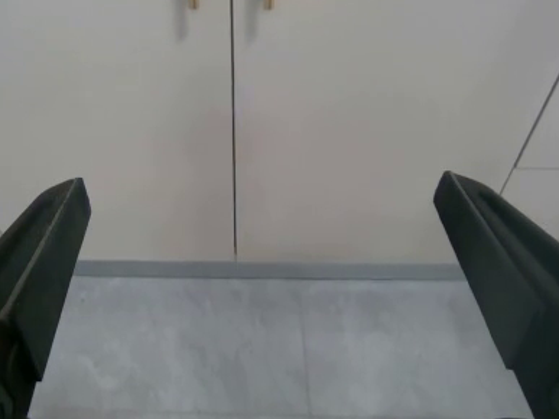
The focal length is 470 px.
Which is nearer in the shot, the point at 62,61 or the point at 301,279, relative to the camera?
the point at 62,61

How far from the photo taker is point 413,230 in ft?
2.540

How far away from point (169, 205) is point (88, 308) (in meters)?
0.303

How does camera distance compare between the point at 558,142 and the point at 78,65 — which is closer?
the point at 78,65

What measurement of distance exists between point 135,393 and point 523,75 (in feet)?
2.314

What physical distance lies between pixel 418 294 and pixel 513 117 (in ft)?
1.302

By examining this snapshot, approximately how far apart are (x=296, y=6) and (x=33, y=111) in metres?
0.341

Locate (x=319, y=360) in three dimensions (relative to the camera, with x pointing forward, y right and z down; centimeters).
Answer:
(80.2, 6.6, 25.5)

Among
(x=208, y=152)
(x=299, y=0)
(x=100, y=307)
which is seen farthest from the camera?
(x=100, y=307)

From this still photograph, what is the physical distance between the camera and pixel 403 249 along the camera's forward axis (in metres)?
0.810

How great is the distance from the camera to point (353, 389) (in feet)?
2.539

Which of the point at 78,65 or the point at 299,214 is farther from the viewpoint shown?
the point at 299,214

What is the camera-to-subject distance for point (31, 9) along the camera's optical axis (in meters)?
0.470

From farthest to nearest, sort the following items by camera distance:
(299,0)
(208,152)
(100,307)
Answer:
(100,307) → (208,152) → (299,0)

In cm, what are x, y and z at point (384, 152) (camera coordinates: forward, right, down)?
(64.9, 13.9, -7.6)

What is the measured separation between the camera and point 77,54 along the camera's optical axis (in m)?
0.509

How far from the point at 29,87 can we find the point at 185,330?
0.483m

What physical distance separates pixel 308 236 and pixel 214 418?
0.321m

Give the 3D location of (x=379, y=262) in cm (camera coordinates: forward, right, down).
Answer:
(83.1, 16.8, 9.1)

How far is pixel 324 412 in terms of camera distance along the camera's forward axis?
0.744m

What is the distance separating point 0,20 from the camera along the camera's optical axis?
18.69 inches

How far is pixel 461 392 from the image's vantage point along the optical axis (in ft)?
2.580

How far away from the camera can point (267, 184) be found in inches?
26.73
